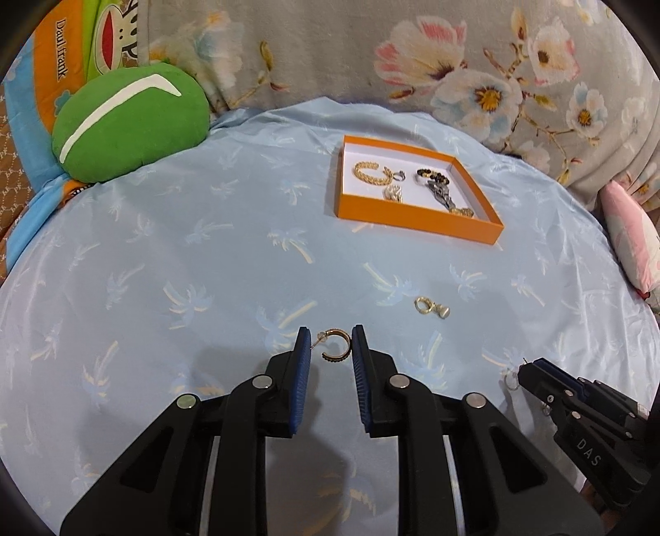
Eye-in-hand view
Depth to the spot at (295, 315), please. 18.0 centimeters
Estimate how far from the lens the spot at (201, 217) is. 24.6 centimeters
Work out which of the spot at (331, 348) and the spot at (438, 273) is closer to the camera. the spot at (331, 348)
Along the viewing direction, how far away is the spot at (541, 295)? 22.2 centimeters
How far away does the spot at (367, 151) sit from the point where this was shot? 40.0 centimeters
